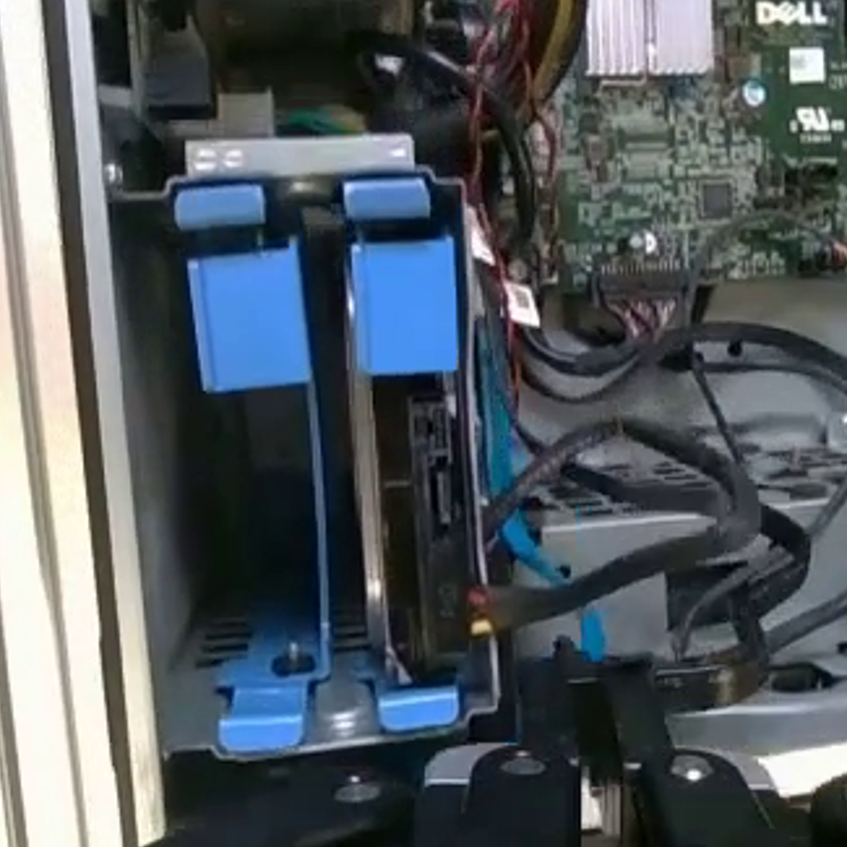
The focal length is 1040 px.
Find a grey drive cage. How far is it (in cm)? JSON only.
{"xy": [290, 157], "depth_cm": 20.1}
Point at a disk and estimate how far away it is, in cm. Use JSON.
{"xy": [436, 527], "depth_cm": 21.7}
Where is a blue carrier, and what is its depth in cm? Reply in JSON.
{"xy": [405, 287], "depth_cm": 20.6}
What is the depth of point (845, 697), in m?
0.265
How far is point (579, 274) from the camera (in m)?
0.353
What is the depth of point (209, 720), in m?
0.210
